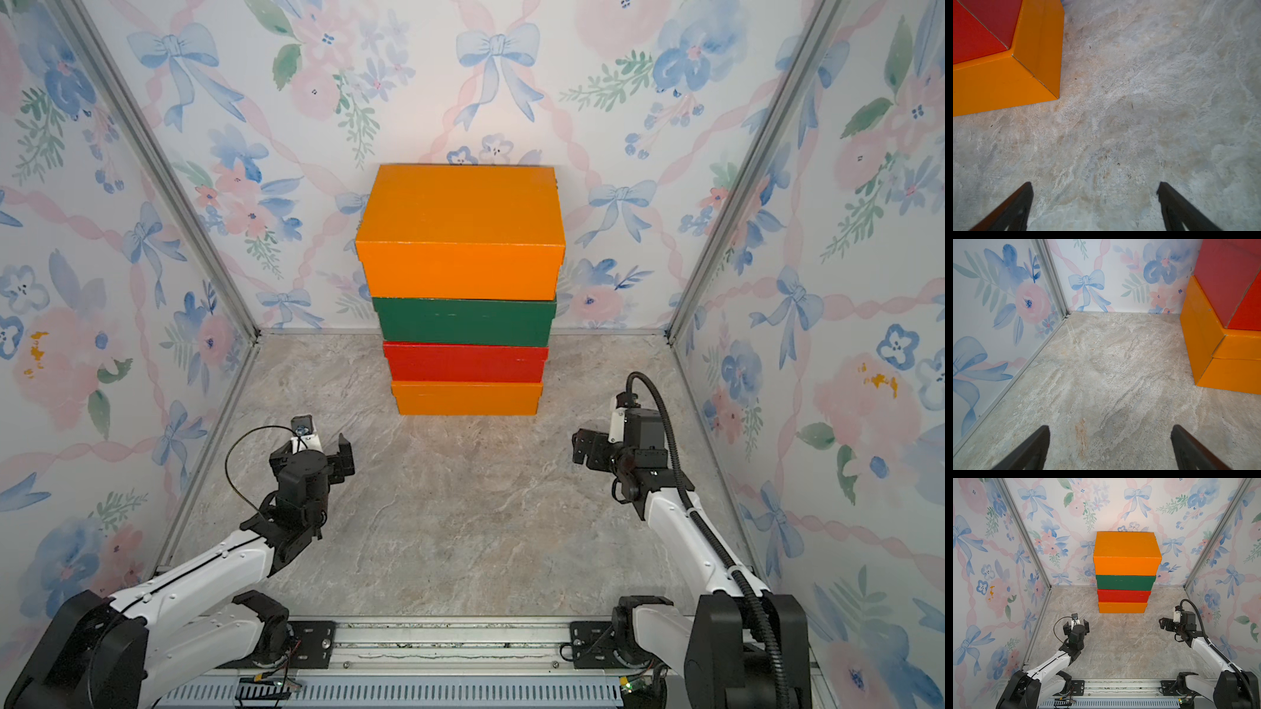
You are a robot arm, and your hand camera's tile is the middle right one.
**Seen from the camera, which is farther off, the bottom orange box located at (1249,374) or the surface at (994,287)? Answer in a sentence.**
Ranking the bottom orange box located at (1249,374) and the surface at (994,287) by depth, the farther comes out as the surface at (994,287).

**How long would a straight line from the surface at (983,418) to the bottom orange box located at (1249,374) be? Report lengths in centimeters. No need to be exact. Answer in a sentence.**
The distance from the surface at (983,418) to the bottom orange box located at (1249,374) is 49 centimeters.

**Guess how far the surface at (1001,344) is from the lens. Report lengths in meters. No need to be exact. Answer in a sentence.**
The distance from the camera to the surface at (1001,344) is 0.34 meters.

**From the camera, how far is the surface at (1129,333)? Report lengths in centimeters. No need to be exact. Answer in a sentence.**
The range from the camera to the surface at (1129,333) is 39 centimeters.

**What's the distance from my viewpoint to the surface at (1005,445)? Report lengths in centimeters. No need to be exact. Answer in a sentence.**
From the lens, the surface at (1005,445) is about 22 centimeters away.

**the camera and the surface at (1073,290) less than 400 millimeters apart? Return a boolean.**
false

